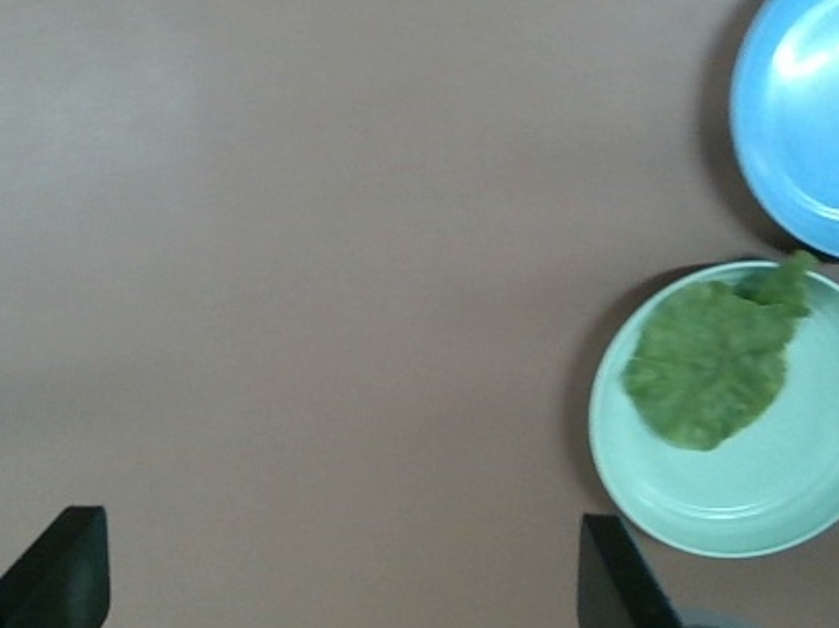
* **grip width for the lettuce:** 98 millimetres
* **the lettuce distance from viewpoint:** 517 millimetres
